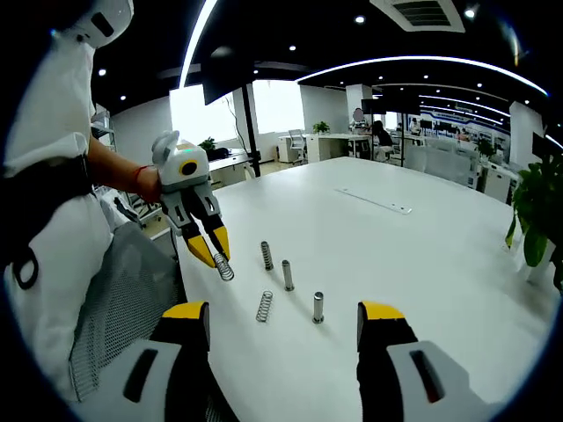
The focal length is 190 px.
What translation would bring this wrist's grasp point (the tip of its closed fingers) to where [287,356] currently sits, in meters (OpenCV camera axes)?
(0.000, 0.114, 0.064)

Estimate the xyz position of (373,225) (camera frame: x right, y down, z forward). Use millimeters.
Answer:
(226, 18, 435)

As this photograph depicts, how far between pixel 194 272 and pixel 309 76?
586.7 centimetres

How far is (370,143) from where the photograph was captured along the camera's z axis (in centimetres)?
370.0

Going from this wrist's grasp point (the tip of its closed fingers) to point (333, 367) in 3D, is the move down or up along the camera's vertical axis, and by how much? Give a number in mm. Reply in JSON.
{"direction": "down", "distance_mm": 119}

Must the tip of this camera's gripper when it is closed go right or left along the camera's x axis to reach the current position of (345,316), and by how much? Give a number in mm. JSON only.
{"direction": "right", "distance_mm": 84}

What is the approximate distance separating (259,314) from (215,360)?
3.94 inches

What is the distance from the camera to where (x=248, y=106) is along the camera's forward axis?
958mm

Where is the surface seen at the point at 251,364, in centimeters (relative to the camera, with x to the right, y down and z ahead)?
(-4.2, 18.6, 18.1)

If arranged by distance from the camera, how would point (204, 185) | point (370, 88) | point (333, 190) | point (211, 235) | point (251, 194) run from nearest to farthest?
point (211, 235), point (204, 185), point (333, 190), point (251, 194), point (370, 88)

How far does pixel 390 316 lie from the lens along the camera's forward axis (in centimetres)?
7.0

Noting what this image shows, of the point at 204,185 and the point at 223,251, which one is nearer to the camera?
the point at 223,251

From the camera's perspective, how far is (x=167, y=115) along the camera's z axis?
131.00 inches

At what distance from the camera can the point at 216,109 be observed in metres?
3.873

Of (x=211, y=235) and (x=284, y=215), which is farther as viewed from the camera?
(x=284, y=215)

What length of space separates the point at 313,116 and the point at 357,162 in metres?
5.248

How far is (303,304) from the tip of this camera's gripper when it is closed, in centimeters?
15.9

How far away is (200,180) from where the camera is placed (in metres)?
0.262

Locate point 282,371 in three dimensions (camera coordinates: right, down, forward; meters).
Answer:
(-0.002, 0.186, 0.170)

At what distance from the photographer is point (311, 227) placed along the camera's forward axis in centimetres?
46.5

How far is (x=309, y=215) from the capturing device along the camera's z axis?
522mm

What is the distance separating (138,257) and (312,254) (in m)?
0.356

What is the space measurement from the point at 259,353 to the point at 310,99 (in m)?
6.407

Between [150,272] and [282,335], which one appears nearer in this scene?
[282,335]

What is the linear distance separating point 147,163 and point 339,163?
175.55 inches

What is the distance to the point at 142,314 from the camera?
0.194 m

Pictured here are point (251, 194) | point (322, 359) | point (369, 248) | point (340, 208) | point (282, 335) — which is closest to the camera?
point (322, 359)
